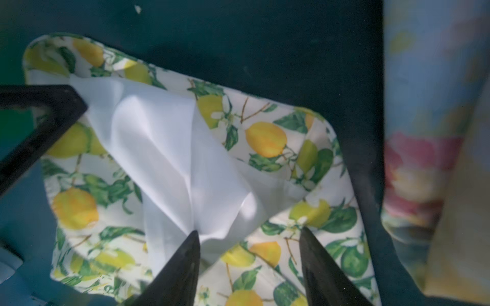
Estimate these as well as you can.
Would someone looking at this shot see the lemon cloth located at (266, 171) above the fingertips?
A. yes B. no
A
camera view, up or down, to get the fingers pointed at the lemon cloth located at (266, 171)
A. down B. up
B
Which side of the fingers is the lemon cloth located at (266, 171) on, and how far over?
0.013 meters to the right
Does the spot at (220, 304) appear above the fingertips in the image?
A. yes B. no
B
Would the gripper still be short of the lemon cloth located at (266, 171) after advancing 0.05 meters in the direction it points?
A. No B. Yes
A
